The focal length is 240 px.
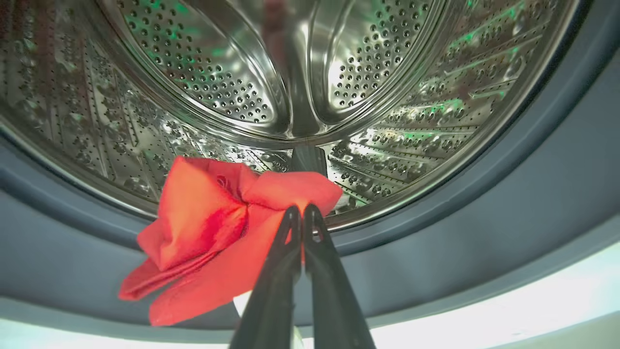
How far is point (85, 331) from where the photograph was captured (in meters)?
0.128

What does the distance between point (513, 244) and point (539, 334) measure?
0.096 meters

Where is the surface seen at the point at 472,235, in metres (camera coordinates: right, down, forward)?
(0.099, 0.040, 0.141)

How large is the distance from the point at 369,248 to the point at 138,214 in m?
0.195

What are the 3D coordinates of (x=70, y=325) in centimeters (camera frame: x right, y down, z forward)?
(-13.4, 8.9, 12.4)

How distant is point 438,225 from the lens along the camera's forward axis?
16.5cm

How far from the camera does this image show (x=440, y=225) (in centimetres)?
16.3

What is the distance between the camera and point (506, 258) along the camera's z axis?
0.119m

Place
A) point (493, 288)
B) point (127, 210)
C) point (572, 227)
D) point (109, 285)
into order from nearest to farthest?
1. point (572, 227)
2. point (493, 288)
3. point (109, 285)
4. point (127, 210)

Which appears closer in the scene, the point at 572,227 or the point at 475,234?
the point at 572,227

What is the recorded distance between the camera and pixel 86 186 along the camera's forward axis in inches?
6.74

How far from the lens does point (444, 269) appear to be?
14.8 centimetres

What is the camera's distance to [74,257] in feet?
0.468

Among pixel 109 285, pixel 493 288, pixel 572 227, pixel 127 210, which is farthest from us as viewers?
pixel 127 210

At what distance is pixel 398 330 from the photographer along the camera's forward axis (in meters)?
0.155

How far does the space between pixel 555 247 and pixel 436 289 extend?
0.070m

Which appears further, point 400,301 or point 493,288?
point 400,301

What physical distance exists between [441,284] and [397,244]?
4.2 centimetres

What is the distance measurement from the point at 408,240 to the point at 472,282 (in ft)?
0.167

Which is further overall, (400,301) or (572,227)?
(400,301)

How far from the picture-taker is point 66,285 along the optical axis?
13.1 centimetres

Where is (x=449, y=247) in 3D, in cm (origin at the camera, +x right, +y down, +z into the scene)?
(9.0, 5.1, 15.2)

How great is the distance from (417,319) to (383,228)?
6.9 cm
